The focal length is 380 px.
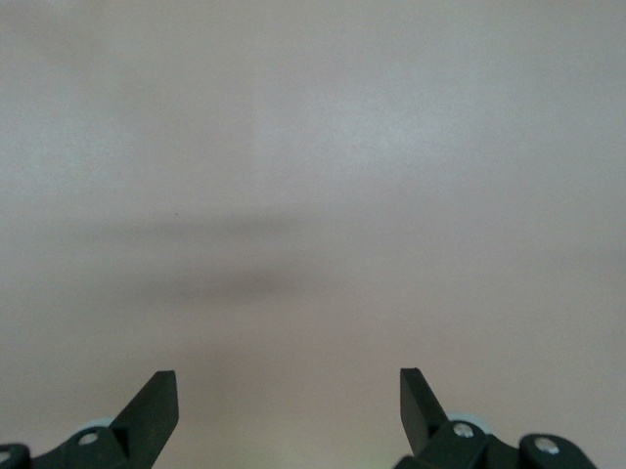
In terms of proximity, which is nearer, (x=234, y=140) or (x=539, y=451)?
(x=539, y=451)

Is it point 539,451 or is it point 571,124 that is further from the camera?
point 571,124

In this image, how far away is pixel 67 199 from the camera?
1.960 ft

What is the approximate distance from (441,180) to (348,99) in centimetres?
19.0

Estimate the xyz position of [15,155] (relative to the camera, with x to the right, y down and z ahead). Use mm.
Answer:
(-469, -125, 586)

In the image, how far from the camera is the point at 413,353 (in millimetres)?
640

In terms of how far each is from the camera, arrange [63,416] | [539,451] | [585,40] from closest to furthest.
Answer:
[539,451]
[585,40]
[63,416]

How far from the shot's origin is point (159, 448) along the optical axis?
0.439 feet

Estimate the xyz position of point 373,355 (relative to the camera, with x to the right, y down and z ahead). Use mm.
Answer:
(98, 202, 641)

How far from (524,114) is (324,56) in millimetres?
315

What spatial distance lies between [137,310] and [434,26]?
0.643m

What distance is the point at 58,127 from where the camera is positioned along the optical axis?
57.8cm

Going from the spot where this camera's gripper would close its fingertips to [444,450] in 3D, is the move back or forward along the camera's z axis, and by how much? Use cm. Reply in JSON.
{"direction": "back", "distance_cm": 6.7}

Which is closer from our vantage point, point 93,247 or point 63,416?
point 93,247

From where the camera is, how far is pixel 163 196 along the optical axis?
23.46 inches

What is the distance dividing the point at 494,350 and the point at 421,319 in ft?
0.457

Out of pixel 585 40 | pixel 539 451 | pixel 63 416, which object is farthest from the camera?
pixel 63 416

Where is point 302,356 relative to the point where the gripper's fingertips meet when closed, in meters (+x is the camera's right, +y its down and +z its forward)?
(-0.010, 0.144, 0.478)

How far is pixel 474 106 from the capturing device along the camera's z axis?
56.7 cm

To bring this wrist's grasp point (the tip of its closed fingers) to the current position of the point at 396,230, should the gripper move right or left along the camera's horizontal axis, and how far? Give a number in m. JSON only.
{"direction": "right", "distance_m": 0.140}

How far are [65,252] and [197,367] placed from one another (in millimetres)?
289

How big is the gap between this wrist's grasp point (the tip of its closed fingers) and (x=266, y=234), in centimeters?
45.1

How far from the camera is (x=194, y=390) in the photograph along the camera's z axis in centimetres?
65.5

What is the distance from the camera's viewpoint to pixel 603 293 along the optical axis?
0.619 m

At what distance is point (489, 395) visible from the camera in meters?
0.654

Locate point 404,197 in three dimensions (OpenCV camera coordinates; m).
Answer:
(0.140, -0.060, 0.593)

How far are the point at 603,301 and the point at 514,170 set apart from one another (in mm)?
272
